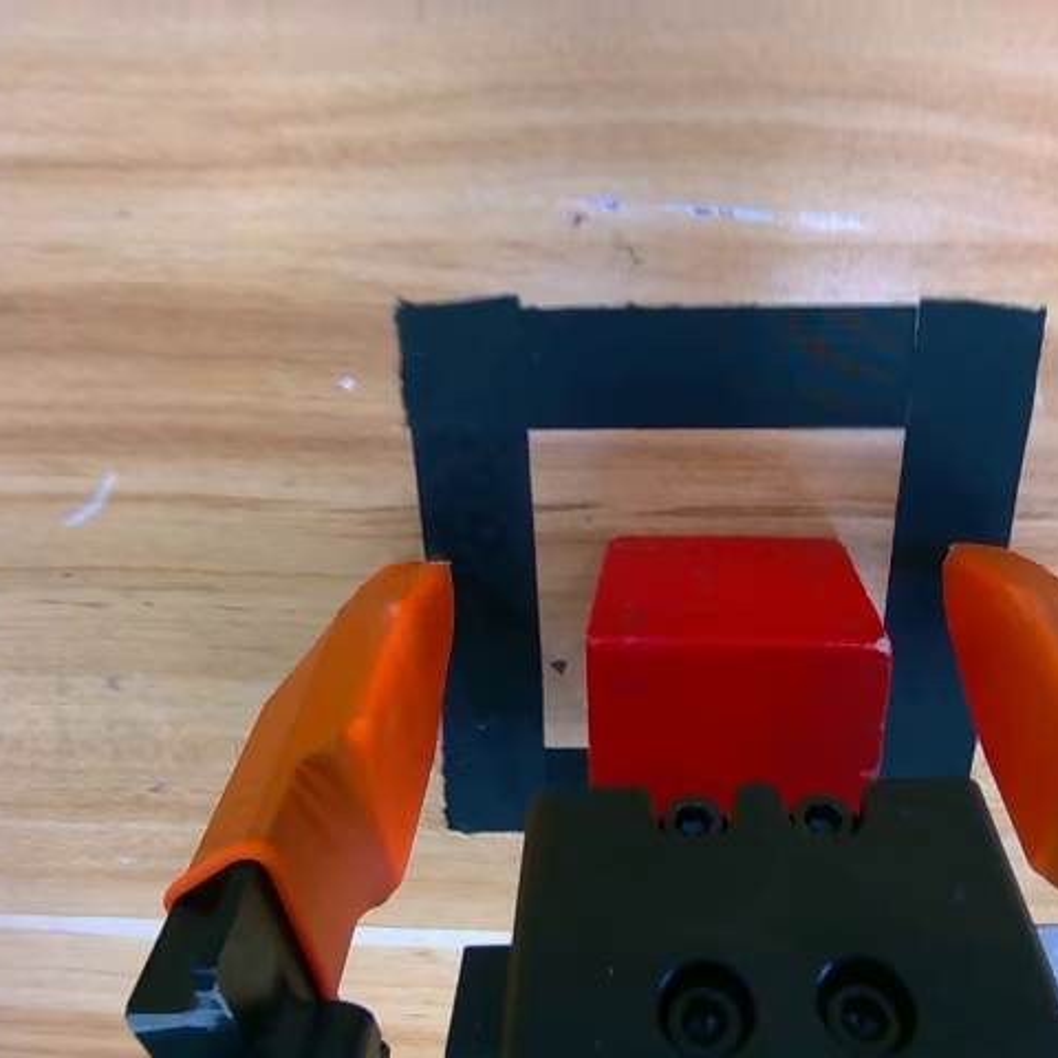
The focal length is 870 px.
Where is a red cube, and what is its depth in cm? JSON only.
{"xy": [739, 649], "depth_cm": 10.9}
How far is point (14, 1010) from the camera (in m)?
0.198
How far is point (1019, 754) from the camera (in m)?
0.114
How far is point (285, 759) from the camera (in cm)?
9.3
